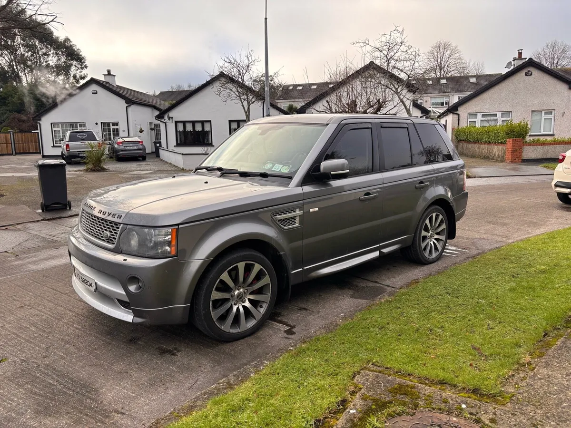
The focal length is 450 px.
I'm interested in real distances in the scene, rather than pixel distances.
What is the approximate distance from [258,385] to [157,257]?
1.19 meters

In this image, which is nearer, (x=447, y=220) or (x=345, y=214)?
(x=345, y=214)

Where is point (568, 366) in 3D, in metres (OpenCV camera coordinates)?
(1.97, 1.07, 3.17)

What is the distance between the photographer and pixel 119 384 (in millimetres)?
3287

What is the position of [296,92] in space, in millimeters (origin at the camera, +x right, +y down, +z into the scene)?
(1410, -15331, 57281)

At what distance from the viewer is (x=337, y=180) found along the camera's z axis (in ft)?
15.3

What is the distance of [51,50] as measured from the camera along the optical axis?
171ft

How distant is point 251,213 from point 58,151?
3736cm

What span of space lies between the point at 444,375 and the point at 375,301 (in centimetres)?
159

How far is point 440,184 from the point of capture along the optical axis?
604 centimetres

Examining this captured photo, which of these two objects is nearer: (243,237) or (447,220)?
(243,237)

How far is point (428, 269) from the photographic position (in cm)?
584

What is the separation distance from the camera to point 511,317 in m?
4.07

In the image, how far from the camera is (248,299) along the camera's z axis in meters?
3.96

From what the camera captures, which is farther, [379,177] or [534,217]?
[534,217]

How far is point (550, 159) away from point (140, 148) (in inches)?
923

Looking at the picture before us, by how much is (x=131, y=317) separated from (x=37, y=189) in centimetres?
1206

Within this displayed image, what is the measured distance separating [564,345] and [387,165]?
2.60 m

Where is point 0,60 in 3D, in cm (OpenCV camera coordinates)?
(-2814, -1521, 4488)

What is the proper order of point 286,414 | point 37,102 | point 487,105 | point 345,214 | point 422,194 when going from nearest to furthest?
point 286,414
point 345,214
point 422,194
point 487,105
point 37,102

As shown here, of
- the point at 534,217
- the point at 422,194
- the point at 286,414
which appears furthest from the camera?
the point at 534,217

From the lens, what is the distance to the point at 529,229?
8.23 metres

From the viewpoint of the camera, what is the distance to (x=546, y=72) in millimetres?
29719
